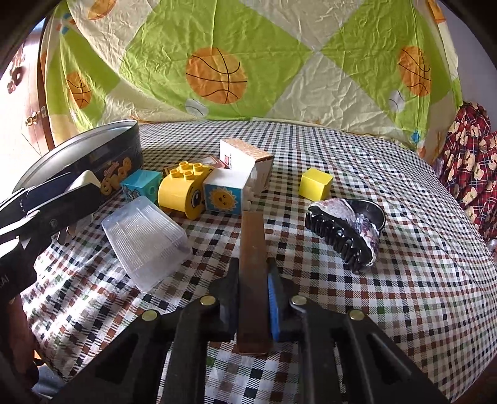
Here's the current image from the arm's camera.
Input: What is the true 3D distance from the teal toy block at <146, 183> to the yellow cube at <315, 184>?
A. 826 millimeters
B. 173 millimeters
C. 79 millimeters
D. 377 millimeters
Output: B. 173 millimeters
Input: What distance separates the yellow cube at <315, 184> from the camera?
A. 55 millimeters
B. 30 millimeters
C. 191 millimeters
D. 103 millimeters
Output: C. 191 millimeters
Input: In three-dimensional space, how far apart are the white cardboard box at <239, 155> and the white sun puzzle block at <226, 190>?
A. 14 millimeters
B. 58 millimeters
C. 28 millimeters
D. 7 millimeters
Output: B. 58 millimeters
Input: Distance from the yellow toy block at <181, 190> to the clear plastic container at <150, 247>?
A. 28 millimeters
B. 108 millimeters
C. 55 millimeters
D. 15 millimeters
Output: C. 55 millimeters
